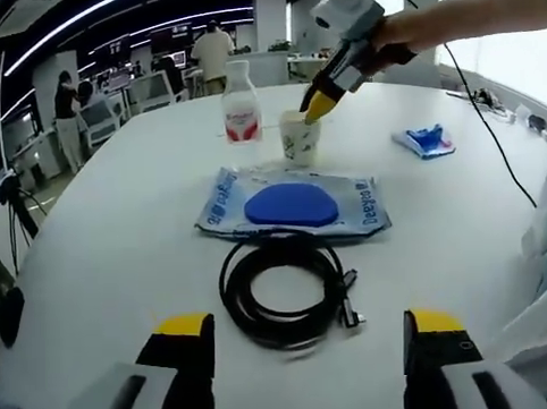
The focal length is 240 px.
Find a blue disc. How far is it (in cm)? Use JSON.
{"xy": [300, 205], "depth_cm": 28.5}
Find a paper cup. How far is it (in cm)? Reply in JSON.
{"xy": [300, 137], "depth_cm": 34.3}
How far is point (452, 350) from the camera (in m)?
0.07
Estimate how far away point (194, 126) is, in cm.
58.9
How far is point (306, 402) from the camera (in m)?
0.13
